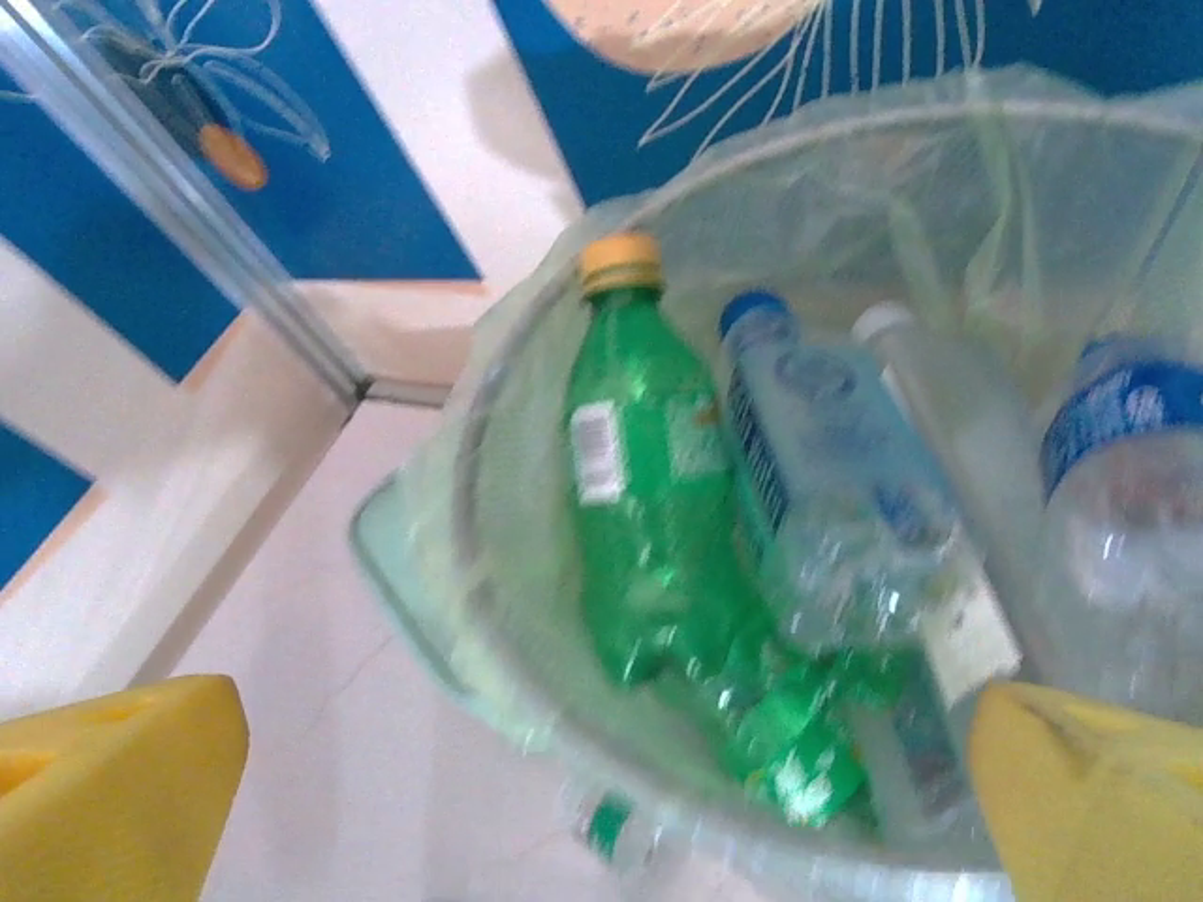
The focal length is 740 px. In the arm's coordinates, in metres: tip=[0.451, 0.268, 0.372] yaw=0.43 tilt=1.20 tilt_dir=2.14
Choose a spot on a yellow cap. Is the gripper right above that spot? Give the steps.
Yellow cap: pixel (621, 264)
Spot straight below the gripper: (738, 849)
Error right in the picture ≈ -0.018 m
Error up in the picture ≈ 0.193 m
Picture right, in the arm's axes = (cos(yaw), sin(yaw)) = (cos(0.43), sin(0.43)) = (0.909, 0.417)
Picture up, in the arm's axes = (-sin(yaw), cos(yaw)) = (-0.417, 0.909)
Move = error right × picture right + error up × picture up = -0.018 × (0.909, 0.417) + 0.193 × (-0.417, 0.909) = (-0.097, 0.168) m
Goal = tip + move = (0.451, 0.268) + (-0.097, 0.168) = (0.354, 0.436) m
Length of the move = √((-0.097)² + 0.168²) = 0.194 m
Lined up (within 0.02 m)? 0.194 ≥ 0.02, so no
